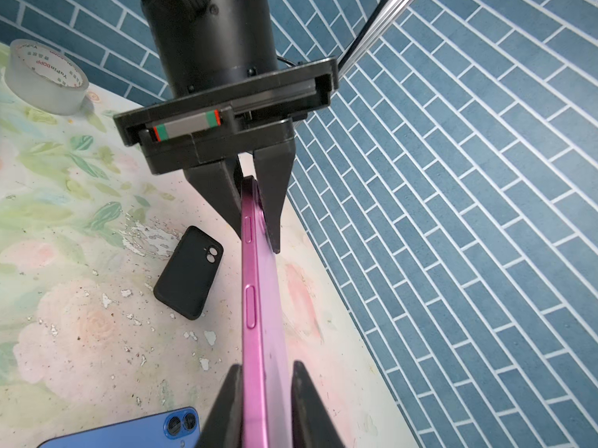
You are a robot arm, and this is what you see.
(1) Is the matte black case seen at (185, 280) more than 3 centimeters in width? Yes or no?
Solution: yes
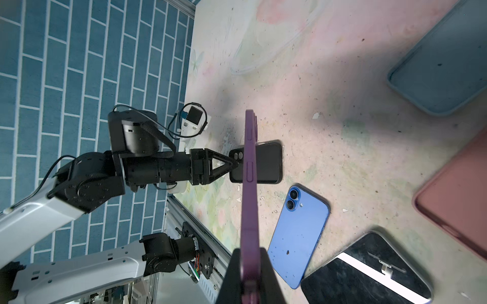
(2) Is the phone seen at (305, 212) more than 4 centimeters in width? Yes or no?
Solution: yes
